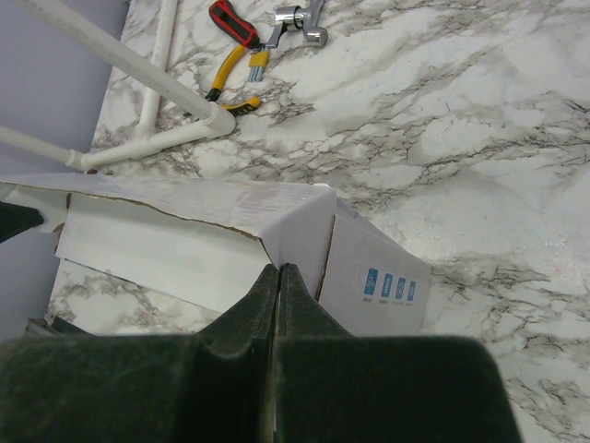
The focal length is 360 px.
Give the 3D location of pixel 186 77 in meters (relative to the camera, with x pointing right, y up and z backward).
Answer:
(-0.191, 0.250, -0.620)

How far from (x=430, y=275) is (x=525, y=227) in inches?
3.49

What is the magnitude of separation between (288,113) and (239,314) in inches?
16.58

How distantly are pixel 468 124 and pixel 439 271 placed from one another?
0.146 m

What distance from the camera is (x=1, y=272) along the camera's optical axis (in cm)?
69.6

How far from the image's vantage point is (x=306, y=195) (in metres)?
0.166

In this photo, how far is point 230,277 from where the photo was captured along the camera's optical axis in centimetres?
19.5

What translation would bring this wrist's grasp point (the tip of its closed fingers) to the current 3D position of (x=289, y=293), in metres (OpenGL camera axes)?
(0.004, -0.001, 0.043)

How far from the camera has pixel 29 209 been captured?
29.5 centimetres

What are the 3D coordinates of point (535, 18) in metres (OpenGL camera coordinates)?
(0.223, 0.192, -0.336)

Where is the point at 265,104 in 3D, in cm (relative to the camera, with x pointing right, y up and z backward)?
(-4.4, 16.5, -50.3)

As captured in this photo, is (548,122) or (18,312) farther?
(18,312)

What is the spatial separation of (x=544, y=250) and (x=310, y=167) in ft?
0.833

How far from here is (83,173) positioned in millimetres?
721

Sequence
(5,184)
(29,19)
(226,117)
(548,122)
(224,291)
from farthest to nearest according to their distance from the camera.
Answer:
(29,19), (226,117), (548,122), (5,184), (224,291)

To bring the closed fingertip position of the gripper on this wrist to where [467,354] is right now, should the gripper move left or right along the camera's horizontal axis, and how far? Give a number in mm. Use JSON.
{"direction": "right", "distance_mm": 22}

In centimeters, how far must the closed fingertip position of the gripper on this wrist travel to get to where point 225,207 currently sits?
4.3

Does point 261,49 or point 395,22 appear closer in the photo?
point 395,22

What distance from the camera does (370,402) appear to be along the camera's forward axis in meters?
0.030

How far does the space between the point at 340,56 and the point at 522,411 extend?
0.412 meters

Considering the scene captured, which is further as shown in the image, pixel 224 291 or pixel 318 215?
pixel 224 291

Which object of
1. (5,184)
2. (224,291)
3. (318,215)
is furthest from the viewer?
(5,184)

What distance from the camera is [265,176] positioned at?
47.6 cm

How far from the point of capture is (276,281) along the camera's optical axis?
0.121 meters

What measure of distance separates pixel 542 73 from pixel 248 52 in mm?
388

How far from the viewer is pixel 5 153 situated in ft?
2.247

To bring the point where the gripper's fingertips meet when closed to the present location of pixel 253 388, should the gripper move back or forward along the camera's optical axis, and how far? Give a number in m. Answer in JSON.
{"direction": "back", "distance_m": 0.097}
